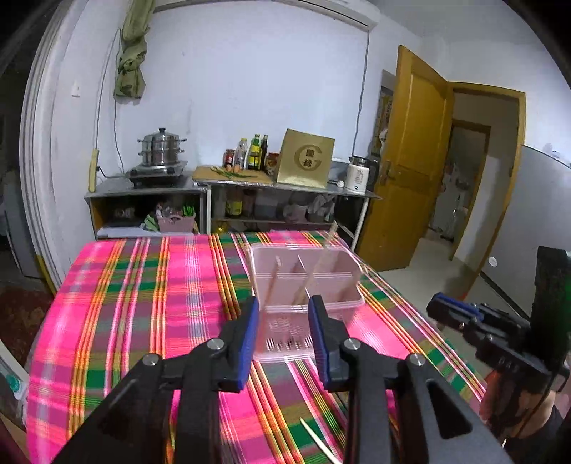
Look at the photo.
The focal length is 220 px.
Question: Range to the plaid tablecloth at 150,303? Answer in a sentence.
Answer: From the viewpoint of this photo, the plaid tablecloth at 150,303 is 0.332 m away.

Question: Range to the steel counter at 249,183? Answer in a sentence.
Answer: From the viewpoint of this photo, the steel counter at 249,183 is 1.094 m away.

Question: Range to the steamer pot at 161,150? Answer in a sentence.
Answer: From the viewpoint of this photo, the steamer pot at 161,150 is 0.999 m away.

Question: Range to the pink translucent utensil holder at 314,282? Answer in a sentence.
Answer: From the viewpoint of this photo, the pink translucent utensil holder at 314,282 is 0.291 m away.

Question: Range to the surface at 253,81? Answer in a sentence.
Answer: From the viewpoint of this photo, the surface at 253,81 is 1.187 m away.

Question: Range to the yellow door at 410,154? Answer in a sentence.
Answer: From the viewpoint of this photo, the yellow door at 410,154 is 1.366 m away.

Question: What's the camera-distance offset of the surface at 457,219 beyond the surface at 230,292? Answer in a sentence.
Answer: Along the optical axis, the surface at 457,219 is offset behind the surface at 230,292 by 2.686 m.

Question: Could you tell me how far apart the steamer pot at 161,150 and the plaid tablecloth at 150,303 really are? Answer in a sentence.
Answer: The actual distance between the steamer pot at 161,150 and the plaid tablecloth at 150,303 is close to 1.014 m.

